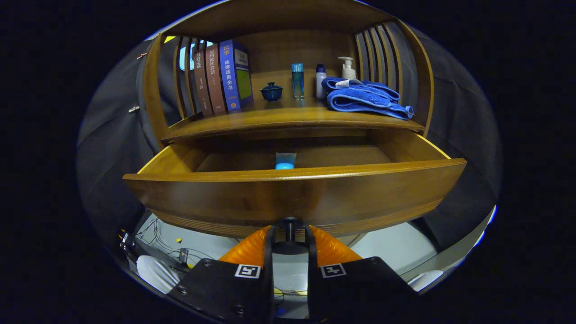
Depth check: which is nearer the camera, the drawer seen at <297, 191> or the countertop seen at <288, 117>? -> drawer
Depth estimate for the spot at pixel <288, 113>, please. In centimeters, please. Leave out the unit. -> 25.1
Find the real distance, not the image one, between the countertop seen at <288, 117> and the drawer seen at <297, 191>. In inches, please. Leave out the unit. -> 6.4
